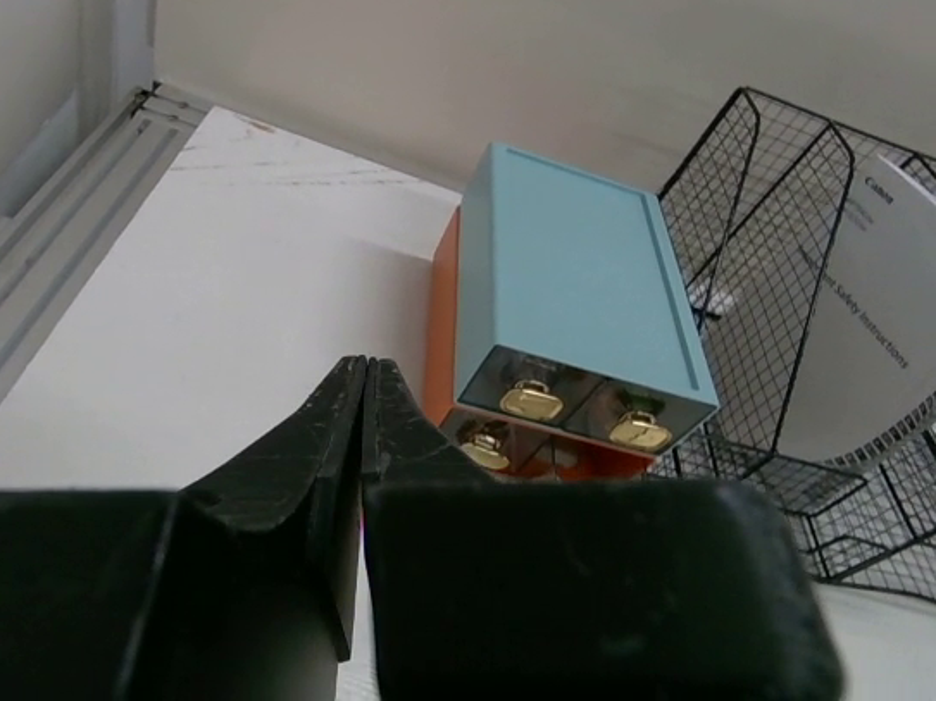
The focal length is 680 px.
What does the teal drawer box at (578, 338) measure across?
7.0 in.
